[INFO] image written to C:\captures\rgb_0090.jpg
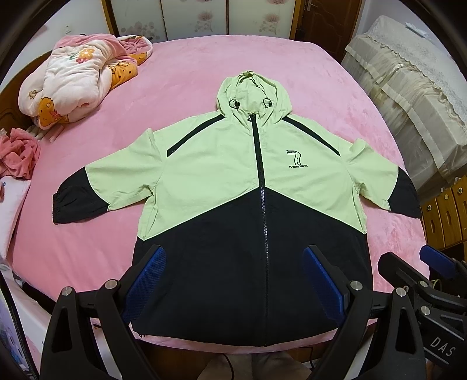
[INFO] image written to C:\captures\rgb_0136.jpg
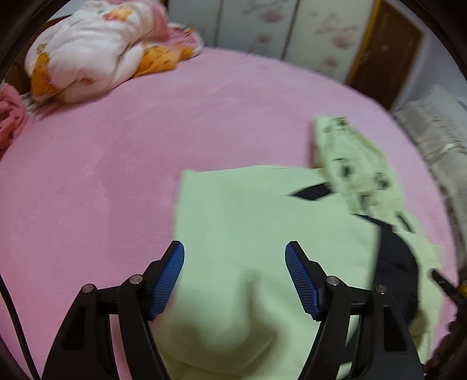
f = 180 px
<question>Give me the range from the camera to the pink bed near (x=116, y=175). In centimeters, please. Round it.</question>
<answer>26 cm</answer>
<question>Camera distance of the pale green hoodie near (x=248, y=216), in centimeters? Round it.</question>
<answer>23 cm</answer>
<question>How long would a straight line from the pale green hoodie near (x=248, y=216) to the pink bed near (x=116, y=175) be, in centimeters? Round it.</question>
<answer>22 cm</answer>
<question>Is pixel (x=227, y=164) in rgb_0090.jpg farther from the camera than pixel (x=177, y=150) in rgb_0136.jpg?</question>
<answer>Yep</answer>
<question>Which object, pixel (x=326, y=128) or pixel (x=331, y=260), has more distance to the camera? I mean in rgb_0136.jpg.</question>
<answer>Pixel (x=326, y=128)</answer>
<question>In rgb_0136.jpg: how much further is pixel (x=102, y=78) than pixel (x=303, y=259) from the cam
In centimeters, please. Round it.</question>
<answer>23 cm</answer>
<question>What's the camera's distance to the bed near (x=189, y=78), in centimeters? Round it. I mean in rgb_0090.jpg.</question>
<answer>65 cm</answer>
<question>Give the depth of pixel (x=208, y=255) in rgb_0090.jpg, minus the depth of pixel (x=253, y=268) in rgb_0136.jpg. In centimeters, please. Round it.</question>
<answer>16 cm</answer>
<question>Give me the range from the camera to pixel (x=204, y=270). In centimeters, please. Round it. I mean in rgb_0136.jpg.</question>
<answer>19 cm</answer>
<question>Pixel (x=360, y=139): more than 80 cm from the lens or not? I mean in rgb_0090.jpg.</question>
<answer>Nope</answer>
